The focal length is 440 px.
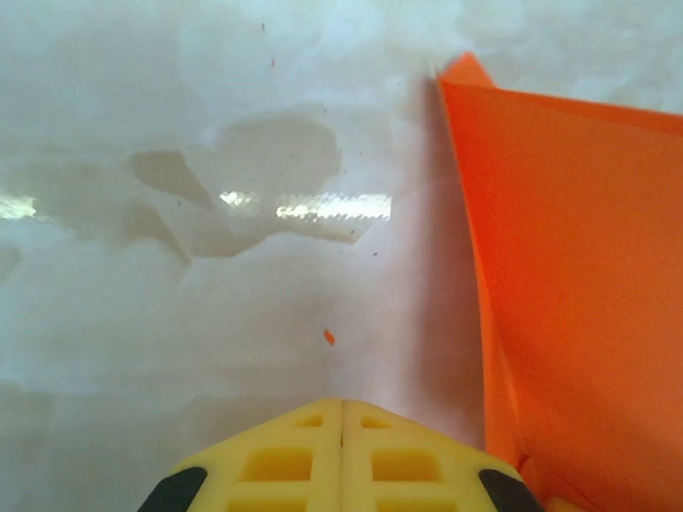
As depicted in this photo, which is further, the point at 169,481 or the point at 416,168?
the point at 416,168

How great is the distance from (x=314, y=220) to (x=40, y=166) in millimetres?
49

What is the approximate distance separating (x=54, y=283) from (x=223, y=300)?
29mm

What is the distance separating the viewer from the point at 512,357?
112mm

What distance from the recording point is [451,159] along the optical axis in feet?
0.340

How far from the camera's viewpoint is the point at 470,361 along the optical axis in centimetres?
11.5

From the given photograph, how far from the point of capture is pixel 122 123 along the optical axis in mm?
75

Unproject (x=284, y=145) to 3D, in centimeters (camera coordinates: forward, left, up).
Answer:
(8.7, 1.1, 2.2)

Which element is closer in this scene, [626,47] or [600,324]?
[600,324]

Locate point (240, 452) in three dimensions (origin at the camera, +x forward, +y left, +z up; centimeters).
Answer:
(6.9, 1.6, -3.1)

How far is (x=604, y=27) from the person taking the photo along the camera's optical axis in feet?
0.386

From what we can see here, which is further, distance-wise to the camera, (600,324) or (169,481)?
(600,324)

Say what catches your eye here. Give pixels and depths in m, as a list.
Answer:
- tiny orange fleck (328, 338): 0.097 m
- table (192, 326): 0.085 m
- orange paper (582, 304): 0.091 m

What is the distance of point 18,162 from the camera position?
0.070 meters

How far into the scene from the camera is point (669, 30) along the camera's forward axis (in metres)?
0.128

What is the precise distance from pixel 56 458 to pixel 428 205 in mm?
90

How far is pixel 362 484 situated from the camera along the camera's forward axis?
61 mm
